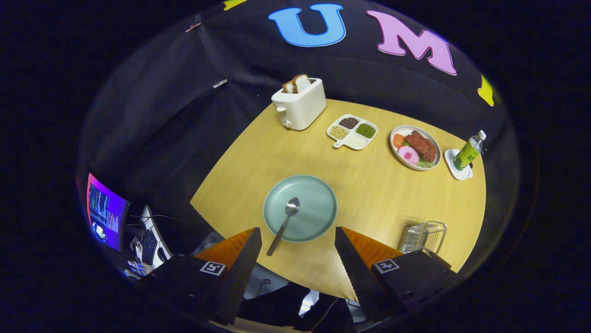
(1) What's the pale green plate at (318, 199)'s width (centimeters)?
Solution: 20.7 cm
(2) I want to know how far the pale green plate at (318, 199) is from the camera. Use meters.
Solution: Approximately 0.410 m.
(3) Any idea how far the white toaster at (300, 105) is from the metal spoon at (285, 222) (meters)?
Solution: I get 0.430 m.
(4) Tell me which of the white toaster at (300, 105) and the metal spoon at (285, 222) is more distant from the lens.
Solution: It's the white toaster.
